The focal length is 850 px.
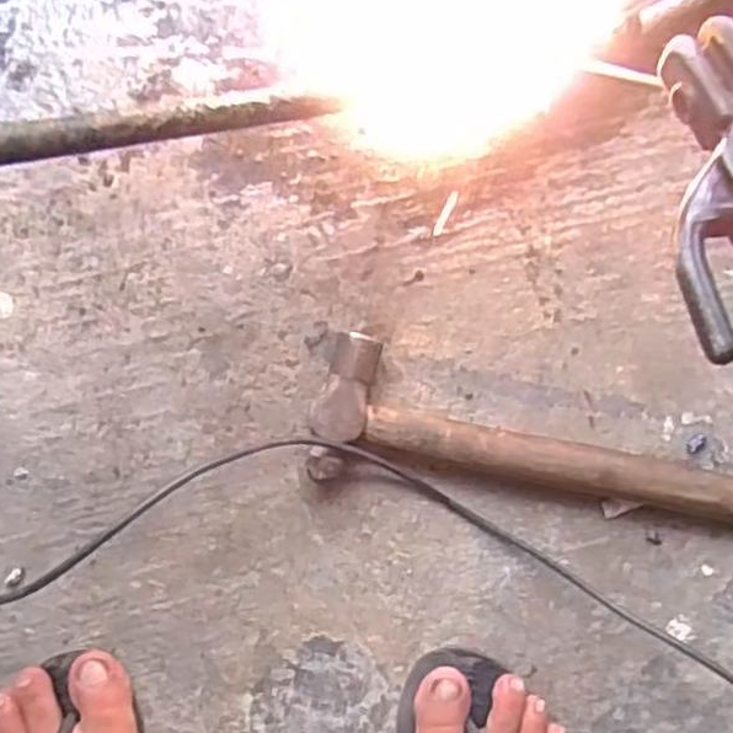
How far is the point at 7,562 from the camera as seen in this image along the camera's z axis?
506mm

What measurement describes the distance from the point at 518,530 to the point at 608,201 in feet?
0.681

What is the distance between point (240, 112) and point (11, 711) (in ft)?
1.161

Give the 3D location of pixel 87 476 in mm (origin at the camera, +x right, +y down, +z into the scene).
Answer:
(-165, 66, 507)

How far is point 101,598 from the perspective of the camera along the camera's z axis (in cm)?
50.9

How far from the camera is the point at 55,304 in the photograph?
1.683 ft

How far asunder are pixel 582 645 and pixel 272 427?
235 mm

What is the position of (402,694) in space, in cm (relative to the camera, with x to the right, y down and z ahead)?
(2.2, 20.1, 50.6)

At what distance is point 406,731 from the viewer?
1.651 feet

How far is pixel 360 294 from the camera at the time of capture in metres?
0.516

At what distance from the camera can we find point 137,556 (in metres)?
0.509

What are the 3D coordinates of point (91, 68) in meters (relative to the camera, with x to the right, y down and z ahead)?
(-0.160, -0.173, 0.519)

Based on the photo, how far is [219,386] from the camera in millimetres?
514

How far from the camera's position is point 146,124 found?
0.391 meters

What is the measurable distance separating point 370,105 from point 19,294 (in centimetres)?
23.7

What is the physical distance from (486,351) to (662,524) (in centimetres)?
15.4

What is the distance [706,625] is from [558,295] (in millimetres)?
226

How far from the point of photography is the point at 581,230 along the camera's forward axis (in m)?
0.518
